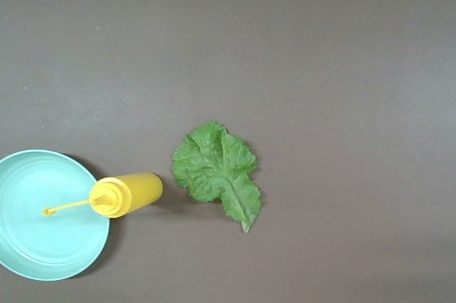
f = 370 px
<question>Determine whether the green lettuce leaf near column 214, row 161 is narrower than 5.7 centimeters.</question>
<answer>No</answer>
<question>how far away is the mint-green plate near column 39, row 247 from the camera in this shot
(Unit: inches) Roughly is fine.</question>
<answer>22 inches</answer>
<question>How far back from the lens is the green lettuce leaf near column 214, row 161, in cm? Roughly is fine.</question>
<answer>55 centimeters</answer>
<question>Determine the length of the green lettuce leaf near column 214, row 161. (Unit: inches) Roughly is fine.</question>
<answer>6 inches</answer>
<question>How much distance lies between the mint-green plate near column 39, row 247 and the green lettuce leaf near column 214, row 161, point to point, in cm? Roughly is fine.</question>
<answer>31 centimeters</answer>
